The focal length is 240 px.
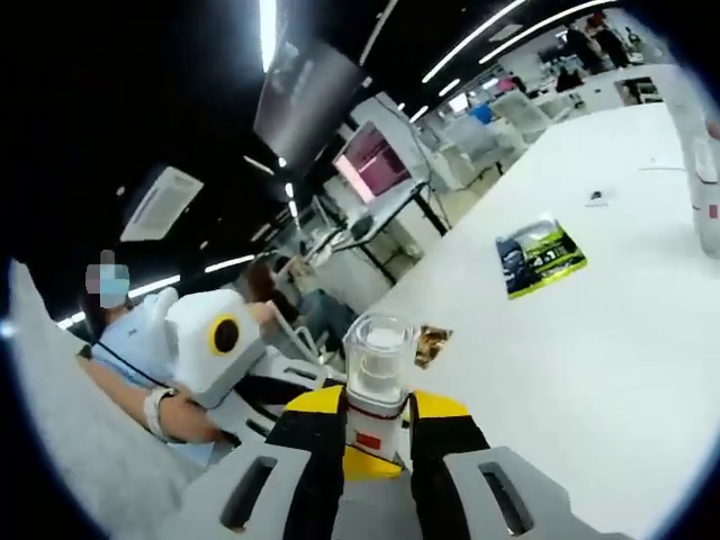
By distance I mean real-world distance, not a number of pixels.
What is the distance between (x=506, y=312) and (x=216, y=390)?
0.295 metres

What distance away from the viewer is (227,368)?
0.127 m

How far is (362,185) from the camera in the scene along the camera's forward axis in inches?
32.29

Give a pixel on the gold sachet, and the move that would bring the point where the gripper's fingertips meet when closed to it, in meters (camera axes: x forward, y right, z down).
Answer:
(432, 344), offset (0.180, 0.067, 0.030)

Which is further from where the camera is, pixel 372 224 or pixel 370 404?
pixel 372 224

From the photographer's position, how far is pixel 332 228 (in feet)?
4.896

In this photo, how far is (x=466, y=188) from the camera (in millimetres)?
3081

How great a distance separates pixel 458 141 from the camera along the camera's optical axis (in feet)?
7.242

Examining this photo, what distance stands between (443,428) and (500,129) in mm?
2697

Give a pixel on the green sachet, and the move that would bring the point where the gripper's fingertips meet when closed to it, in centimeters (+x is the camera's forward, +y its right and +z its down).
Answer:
(540, 253), offset (13.9, 21.5, -9.4)

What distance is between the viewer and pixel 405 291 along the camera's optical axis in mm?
488

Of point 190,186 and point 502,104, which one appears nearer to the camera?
point 502,104

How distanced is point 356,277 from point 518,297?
1661 mm

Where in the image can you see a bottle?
(703, 186)

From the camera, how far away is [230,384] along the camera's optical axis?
131 millimetres

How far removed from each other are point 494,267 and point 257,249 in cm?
467.7

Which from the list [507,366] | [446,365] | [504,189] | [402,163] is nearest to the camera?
[507,366]

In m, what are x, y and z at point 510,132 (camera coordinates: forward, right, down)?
(1.672, 1.295, -1.432)

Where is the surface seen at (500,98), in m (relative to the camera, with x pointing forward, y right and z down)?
(1.187, 0.930, -1.362)

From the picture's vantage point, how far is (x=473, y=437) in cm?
6.1
